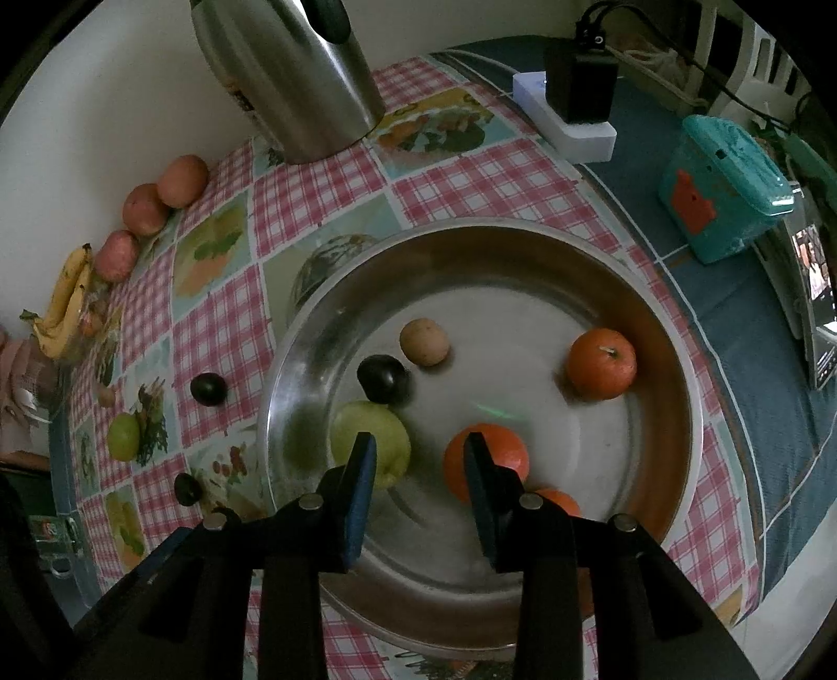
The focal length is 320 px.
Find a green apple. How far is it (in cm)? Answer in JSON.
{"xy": [392, 436], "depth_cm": 15.4}
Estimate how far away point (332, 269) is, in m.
0.214
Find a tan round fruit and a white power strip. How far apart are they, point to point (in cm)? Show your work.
Tan round fruit: pixel (425, 341), depth ≈ 16.3 cm
White power strip: pixel (565, 131), depth ≈ 17.2 cm
Offset across the image ≈ 18.9 cm
Depth offset = 17.2 - 16.3 = 0.9 cm
Distance = √(offset across the image² + depth offset²) = √(18.9² + 0.9²) = 18.9 cm
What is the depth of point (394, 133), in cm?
24.0
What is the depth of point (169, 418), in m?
0.226
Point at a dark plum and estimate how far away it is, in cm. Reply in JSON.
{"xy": [384, 376], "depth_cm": 16.8}
